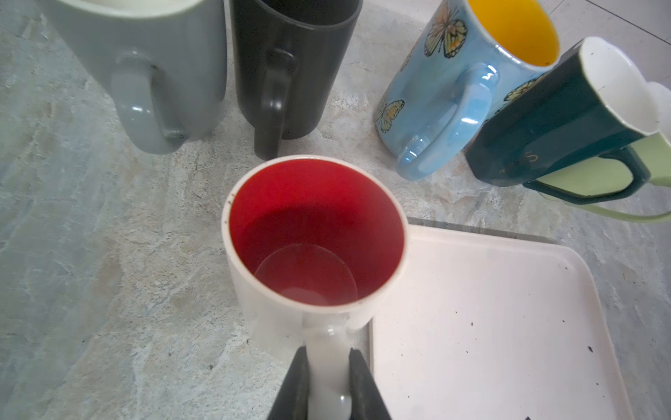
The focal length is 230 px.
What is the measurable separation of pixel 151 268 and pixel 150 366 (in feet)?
0.187

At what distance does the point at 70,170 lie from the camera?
161 mm

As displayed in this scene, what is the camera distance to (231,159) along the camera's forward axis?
19.4 centimetres

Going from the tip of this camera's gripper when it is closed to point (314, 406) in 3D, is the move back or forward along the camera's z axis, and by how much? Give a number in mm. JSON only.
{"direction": "back", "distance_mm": 30}

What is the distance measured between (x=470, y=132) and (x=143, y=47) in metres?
0.175

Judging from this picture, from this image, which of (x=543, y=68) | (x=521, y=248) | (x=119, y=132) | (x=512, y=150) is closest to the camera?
(x=543, y=68)

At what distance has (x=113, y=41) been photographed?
0.319ft

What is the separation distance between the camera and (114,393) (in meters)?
0.137

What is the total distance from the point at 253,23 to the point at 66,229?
168 mm

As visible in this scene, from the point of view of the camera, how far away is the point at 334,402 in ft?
0.212

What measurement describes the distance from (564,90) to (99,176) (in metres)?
0.344

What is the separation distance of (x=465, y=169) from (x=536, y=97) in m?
0.086

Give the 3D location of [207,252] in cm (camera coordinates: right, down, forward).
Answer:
(-8.5, 2.0, 17.1)

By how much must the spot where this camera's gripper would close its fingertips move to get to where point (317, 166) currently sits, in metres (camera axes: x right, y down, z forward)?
(-0.003, -0.080, 0.033)

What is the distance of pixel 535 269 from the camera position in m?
0.253

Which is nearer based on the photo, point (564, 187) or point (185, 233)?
point (185, 233)

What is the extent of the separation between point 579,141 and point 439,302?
161 mm

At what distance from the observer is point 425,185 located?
245 mm

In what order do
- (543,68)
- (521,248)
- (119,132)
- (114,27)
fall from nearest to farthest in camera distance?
(114,27), (543,68), (119,132), (521,248)

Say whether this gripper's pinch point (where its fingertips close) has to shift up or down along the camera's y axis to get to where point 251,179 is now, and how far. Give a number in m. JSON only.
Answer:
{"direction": "up", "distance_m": 0.070}

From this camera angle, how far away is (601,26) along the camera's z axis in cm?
35.4

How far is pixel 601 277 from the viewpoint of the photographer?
28.5cm

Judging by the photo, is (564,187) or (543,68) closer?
(543,68)

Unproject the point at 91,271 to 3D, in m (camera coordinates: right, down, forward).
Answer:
(-0.149, 0.028, 0.149)

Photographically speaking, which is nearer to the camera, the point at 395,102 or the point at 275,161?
the point at 275,161

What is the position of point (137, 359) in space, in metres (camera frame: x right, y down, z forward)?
(-0.115, 0.078, 0.144)

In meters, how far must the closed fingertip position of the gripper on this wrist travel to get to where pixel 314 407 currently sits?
0.031
